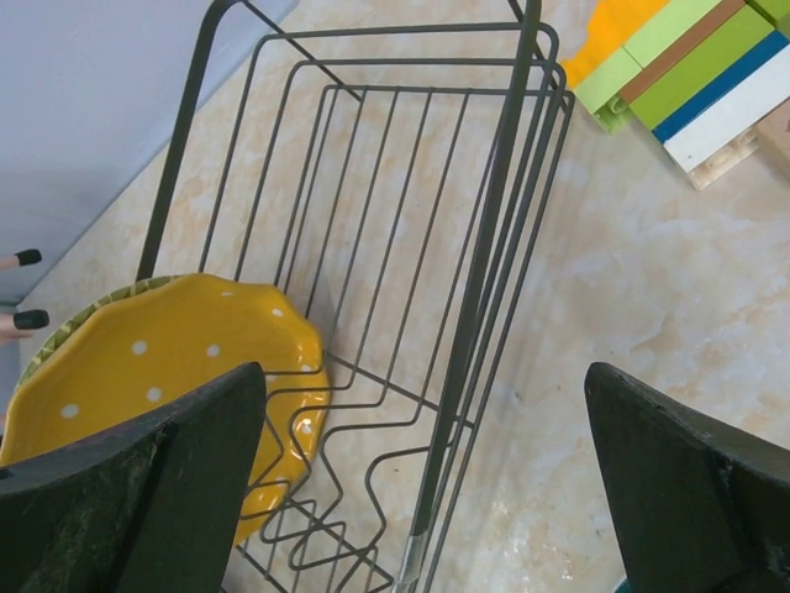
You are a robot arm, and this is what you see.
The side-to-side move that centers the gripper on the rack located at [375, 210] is 4.3cm to the left.
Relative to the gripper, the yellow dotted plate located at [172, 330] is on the left.
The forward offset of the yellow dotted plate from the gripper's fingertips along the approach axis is 10.1cm.
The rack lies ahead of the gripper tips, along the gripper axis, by 22.7cm.
